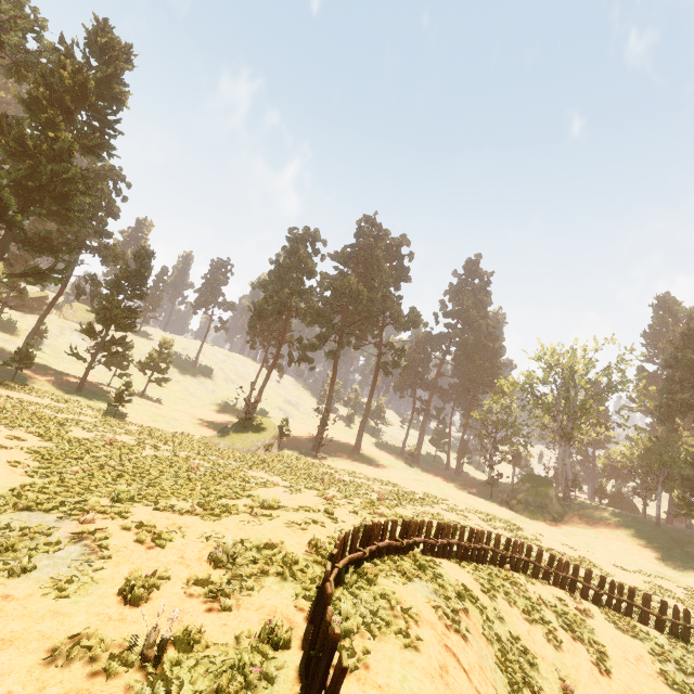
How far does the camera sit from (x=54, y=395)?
98.2 feet

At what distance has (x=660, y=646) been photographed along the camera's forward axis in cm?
1402

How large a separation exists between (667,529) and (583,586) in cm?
3533

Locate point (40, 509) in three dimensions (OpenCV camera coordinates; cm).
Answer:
(-899, 476, 1018)

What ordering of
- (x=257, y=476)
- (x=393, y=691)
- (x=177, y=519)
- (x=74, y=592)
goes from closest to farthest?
(x=393, y=691) < (x=74, y=592) < (x=177, y=519) < (x=257, y=476)

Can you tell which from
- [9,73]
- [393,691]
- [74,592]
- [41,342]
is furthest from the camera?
[41,342]

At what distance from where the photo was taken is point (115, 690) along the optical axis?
470 cm

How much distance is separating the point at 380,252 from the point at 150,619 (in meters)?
49.6

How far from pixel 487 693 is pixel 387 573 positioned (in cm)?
294

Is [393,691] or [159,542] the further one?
[159,542]

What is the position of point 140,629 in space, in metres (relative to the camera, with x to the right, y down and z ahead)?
(-3.48, 4.76, 5.84)

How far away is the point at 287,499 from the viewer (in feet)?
51.2

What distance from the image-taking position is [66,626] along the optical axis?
222 inches

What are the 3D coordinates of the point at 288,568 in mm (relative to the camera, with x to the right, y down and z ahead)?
(-1341, 5127, 8023)

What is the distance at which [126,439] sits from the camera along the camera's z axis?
71.8 ft

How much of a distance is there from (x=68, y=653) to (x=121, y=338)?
38305 millimetres

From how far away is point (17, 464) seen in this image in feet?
42.2

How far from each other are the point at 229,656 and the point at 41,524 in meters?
6.70

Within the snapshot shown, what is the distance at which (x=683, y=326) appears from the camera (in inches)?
1622

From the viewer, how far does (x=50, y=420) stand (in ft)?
69.3

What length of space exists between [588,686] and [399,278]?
50.6 metres

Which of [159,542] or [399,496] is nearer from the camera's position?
[159,542]

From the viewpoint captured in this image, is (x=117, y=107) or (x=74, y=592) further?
(x=117, y=107)
